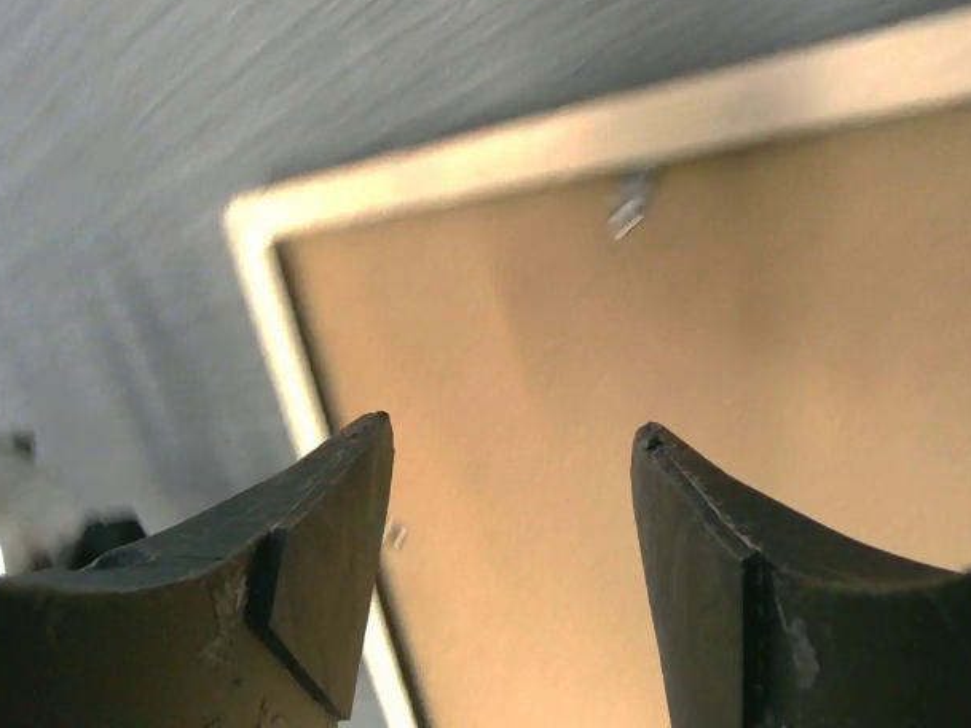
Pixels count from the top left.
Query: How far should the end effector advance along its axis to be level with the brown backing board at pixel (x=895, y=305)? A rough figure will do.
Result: 3 centimetres
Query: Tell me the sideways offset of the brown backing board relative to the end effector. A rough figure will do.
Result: 9 centimetres to the right
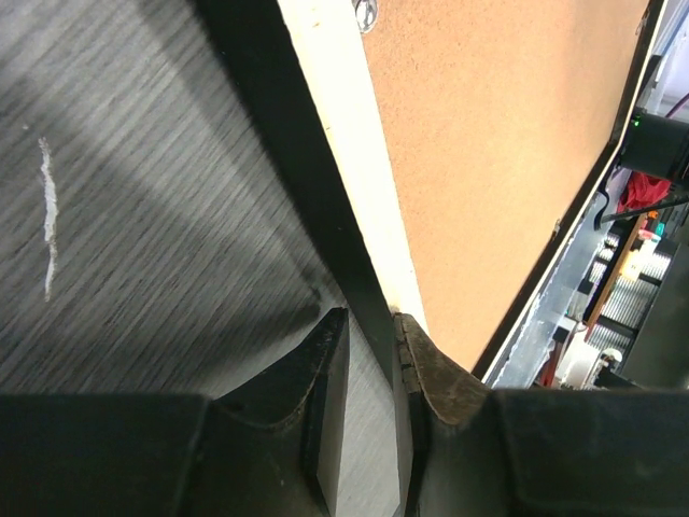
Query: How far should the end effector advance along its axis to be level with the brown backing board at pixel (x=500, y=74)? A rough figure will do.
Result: 9 centimetres
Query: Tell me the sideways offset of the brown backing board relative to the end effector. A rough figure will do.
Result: 5 centimetres to the right
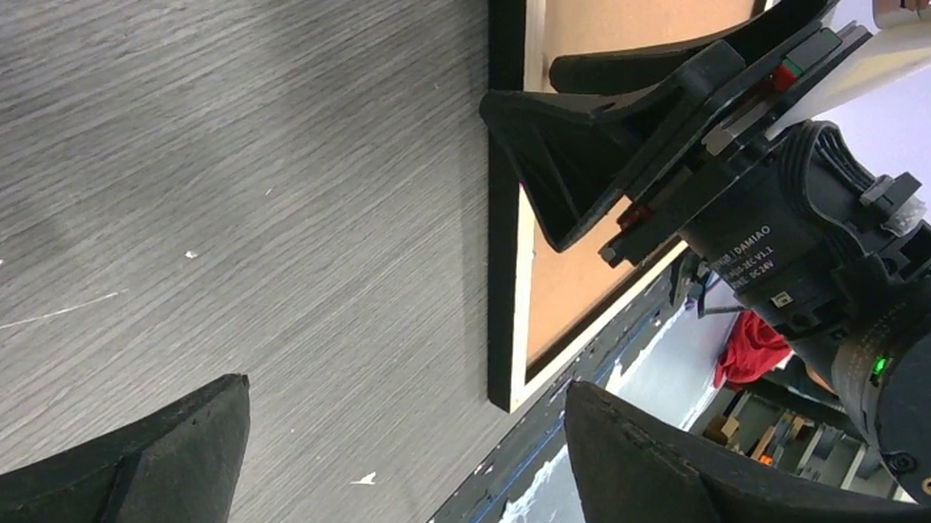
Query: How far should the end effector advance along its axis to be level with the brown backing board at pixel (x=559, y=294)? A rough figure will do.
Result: 19 centimetres
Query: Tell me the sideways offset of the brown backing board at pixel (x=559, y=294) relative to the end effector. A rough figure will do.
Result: 11 centimetres to the right
